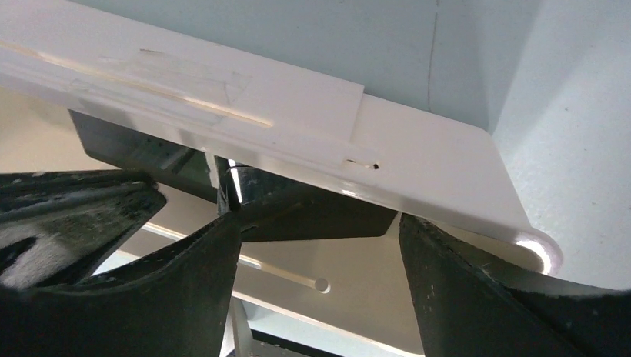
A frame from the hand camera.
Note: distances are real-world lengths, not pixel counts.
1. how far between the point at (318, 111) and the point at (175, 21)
roughly 0.079 meters
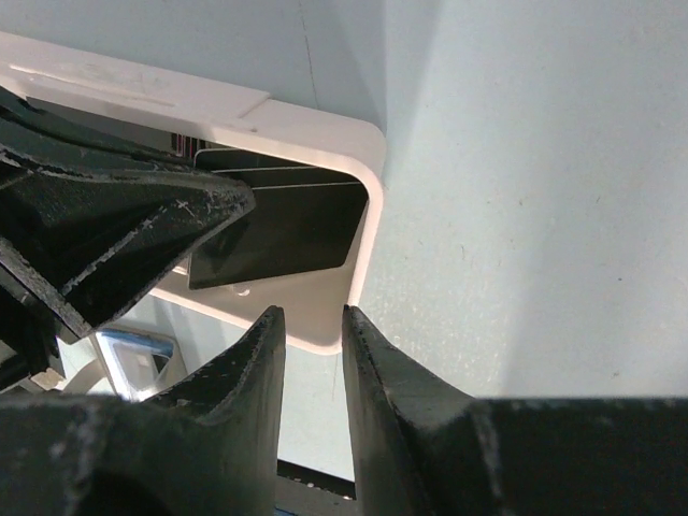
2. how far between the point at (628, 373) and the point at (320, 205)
roughly 0.183 meters
